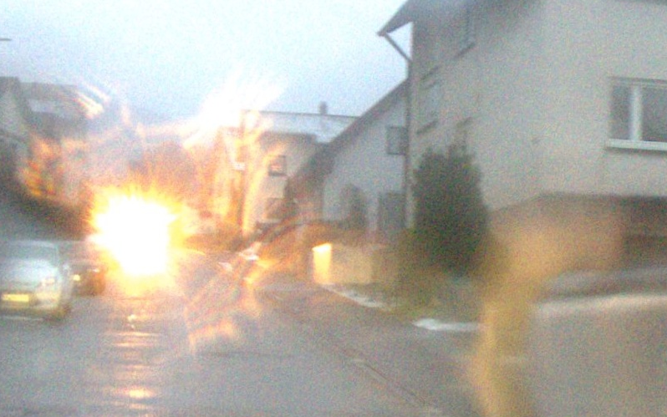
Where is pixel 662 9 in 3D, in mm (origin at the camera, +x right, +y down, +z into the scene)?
(6659, -3833, 27163)

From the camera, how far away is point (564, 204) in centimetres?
2637

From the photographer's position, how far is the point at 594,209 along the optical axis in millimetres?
26430

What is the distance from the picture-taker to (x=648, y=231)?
87.4ft

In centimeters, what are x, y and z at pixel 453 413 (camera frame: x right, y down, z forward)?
(115, 188, 1292)

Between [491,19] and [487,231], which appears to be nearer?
[487,231]

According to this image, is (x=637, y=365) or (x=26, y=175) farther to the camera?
(x=26, y=175)

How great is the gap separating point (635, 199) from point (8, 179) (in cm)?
4169

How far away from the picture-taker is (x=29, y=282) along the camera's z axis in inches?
1037

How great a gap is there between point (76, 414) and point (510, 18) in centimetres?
1850

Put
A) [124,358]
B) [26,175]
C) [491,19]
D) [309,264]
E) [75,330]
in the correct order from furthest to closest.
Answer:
[26,175] → [309,264] → [491,19] → [75,330] → [124,358]

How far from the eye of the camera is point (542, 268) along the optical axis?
2618 cm

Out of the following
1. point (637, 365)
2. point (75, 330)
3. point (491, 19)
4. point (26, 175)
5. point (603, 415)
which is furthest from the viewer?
point (26, 175)

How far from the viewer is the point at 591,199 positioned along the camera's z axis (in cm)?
2650

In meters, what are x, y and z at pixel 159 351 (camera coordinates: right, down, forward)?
(-2.51, 1.97, 19.53)

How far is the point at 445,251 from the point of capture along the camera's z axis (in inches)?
1051

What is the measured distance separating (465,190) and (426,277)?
1.85 metres

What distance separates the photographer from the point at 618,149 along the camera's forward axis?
26.7 metres

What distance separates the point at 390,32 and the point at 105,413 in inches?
1066

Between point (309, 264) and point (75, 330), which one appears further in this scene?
point (309, 264)

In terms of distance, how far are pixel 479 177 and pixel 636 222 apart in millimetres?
3225

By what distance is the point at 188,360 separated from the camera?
60.5 ft

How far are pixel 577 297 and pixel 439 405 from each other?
12933 mm
